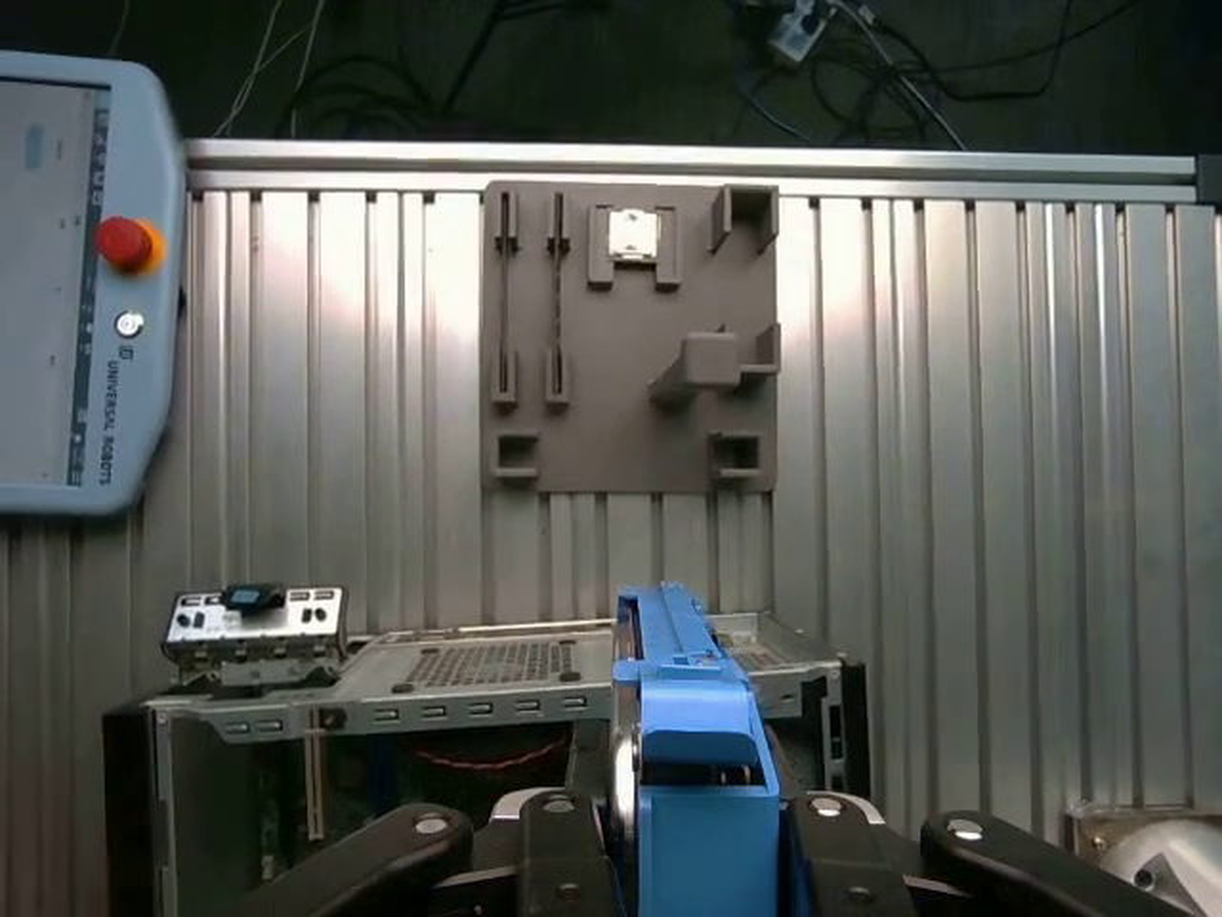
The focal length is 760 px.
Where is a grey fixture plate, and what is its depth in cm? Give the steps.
Pixel: (631, 335)
Endpoints: (631, 184), (631, 491)
Apparent size = 491 − 184 = 307 px
Actual size ≈ 21.5 cm
Depth = focal length × actual size / apparent size = 760 × 21.5 / 307 = 53.2 cm
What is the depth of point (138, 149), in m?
0.484
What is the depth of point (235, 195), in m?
0.522
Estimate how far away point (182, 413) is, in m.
0.513
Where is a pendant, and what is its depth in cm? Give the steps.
Pixel: (77, 287)
Endpoints: (93, 60), (93, 514)
Apparent size = 514 − 60 = 454 px
Actual size ≈ 29.3 cm
Depth = focal length × actual size / apparent size = 760 × 29.3 / 454 = 49.0 cm
